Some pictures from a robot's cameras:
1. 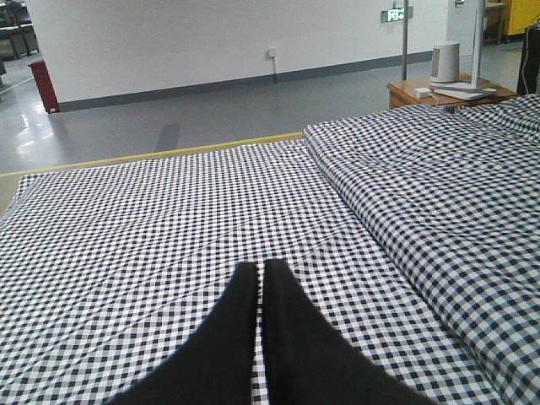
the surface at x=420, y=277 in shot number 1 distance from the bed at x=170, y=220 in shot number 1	63.8 centimetres
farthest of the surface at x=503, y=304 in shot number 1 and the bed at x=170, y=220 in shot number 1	The bed at x=170, y=220 in shot number 1
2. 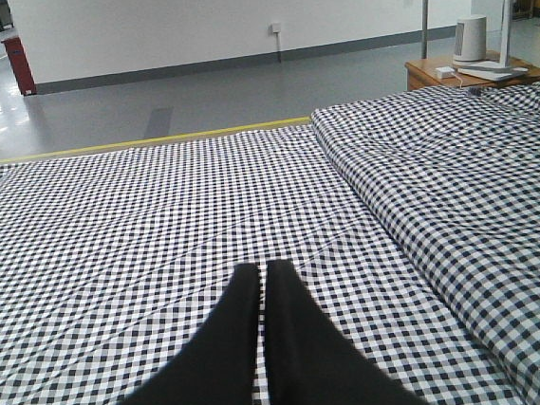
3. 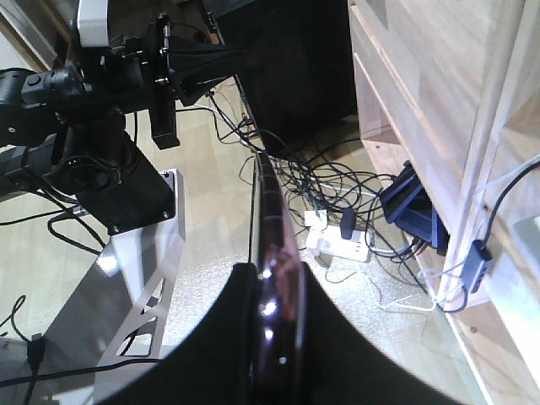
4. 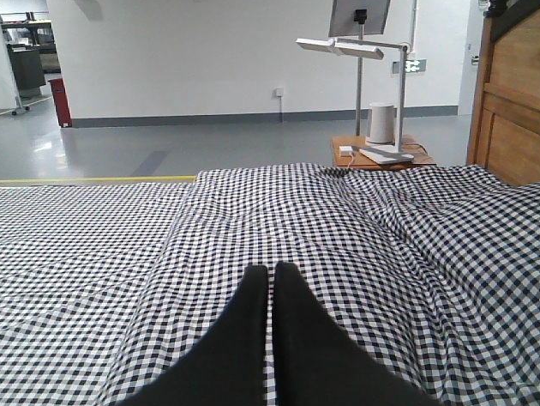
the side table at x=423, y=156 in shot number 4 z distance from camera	165.4 centimetres
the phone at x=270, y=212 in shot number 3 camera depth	10.9 centimetres
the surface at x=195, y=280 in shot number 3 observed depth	134.8 centimetres
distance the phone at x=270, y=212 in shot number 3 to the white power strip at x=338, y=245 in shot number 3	118.4 centimetres
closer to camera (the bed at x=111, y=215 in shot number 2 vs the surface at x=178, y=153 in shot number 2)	The bed at x=111, y=215 in shot number 2
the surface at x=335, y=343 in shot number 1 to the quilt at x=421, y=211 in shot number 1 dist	84.7 centimetres
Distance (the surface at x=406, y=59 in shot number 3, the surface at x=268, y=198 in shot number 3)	69.1 centimetres
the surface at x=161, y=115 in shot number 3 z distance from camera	37.7 centimetres
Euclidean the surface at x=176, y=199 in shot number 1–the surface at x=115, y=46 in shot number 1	380.3 centimetres
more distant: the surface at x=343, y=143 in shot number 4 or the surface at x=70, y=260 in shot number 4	The surface at x=343, y=143 in shot number 4
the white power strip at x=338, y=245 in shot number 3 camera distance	126.3 centimetres
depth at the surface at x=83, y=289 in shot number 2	88.1 centimetres
